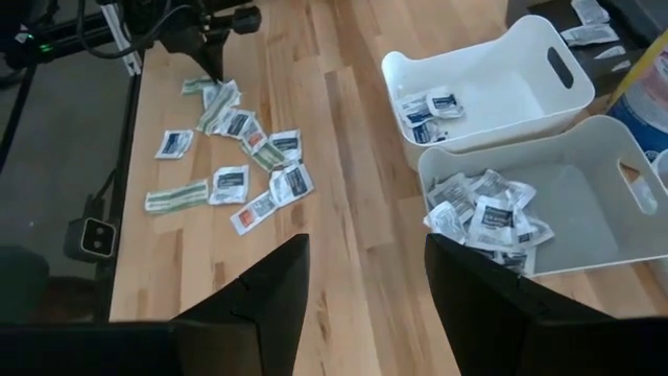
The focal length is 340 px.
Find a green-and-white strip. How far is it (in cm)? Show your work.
Pixel: (165, 202)
Opposite edges: (145, 205), (207, 191)
Apparent size = √((207 - 145)² + (205 - 191)²) = 64 px
Physical size ≈ 9.0 cm
Depth = focal length × physical size / apparent size = 340 × 9.0 / 64 = 47.8 cm
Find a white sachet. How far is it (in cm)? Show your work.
Pixel: (290, 183)
Opposite edges: (271, 192), (308, 175)
Apparent size = √((308 - 271)² + (192 - 175)²) = 41 px
Physical size ≈ 5.3 cm
Depth = focal length × physical size / apparent size = 340 × 5.3 / 41 = 44.0 cm
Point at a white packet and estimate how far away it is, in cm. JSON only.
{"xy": [231, 177], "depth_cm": 46.0}
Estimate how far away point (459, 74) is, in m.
0.442
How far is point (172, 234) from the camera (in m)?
0.441
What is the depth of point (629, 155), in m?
0.305
